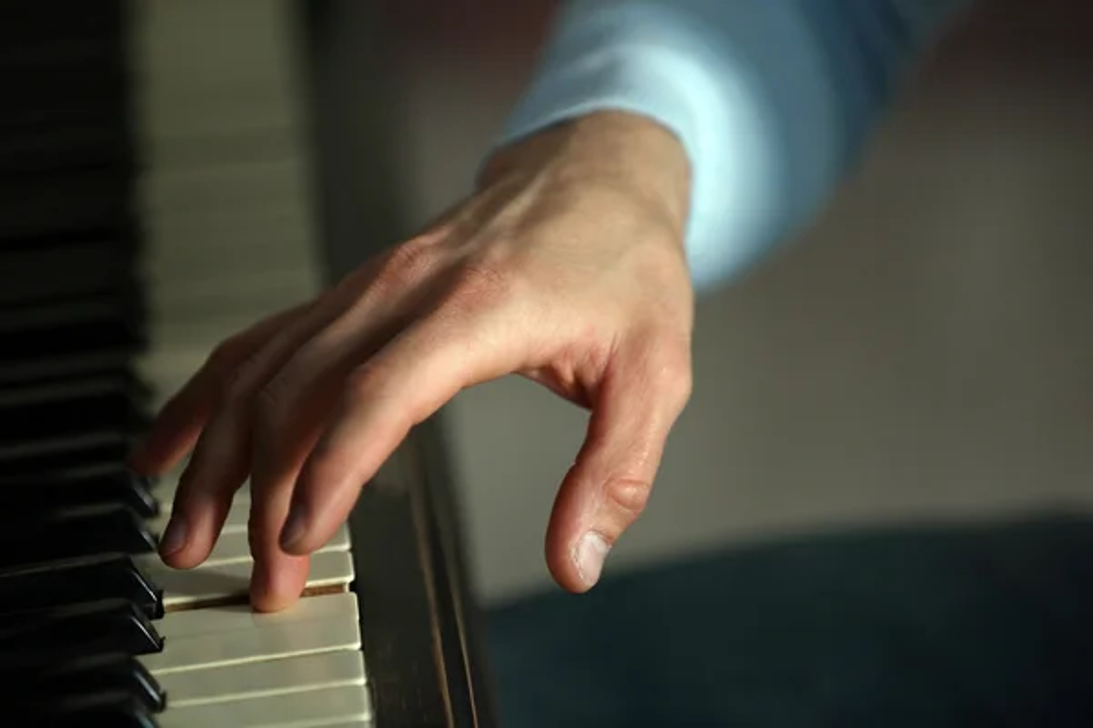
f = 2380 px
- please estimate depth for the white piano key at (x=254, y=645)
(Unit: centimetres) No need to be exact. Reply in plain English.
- It's 54 cm away.
